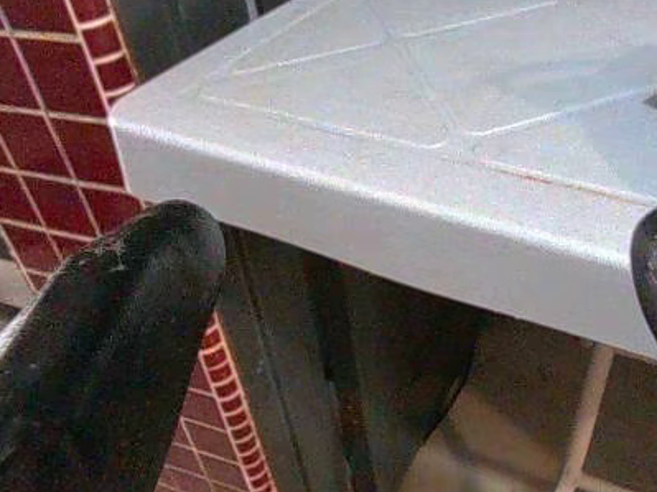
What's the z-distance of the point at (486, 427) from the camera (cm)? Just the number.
99
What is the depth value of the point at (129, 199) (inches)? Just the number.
16
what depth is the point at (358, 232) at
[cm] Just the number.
27
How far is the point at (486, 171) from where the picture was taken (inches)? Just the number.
10
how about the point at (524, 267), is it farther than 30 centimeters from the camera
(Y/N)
N.
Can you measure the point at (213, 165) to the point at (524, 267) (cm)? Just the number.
14
